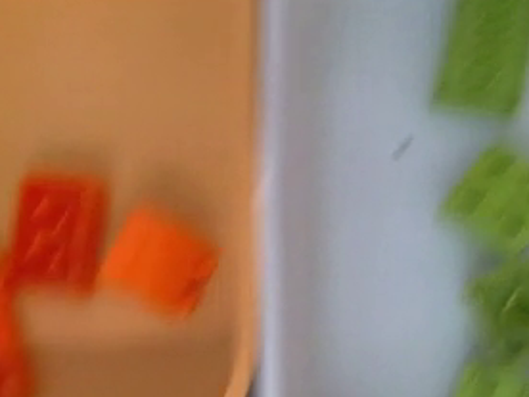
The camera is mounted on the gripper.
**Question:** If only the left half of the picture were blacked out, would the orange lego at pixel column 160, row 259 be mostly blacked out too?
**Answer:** yes

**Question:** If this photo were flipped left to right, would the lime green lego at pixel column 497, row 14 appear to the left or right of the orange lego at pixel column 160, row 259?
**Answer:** left

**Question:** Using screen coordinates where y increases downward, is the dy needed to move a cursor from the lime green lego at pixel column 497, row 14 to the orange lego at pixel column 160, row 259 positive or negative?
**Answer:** positive

